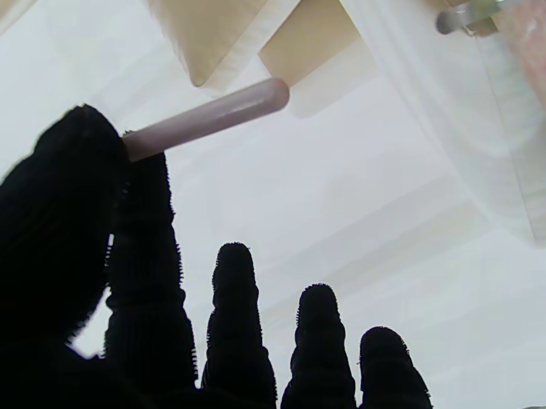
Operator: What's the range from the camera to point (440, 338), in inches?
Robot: Point (440, 338) is at a depth of 18.7 in.
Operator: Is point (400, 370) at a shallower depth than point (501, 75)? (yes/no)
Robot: Yes
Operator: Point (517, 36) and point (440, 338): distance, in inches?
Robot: Between point (517, 36) and point (440, 338), the distance is 14.2 in.
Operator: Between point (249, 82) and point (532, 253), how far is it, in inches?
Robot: Point (532, 253) and point (249, 82) are 15.7 in apart.
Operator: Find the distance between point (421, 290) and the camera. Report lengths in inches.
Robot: The depth of point (421, 290) is 18.8 in.
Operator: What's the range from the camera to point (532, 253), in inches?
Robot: The distance between the camera and point (532, 253) comes out to 17.5 in.
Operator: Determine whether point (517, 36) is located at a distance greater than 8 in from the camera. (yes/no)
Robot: Yes
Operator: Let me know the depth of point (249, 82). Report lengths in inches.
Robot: Measured from the camera, point (249, 82) is 18.1 in away.
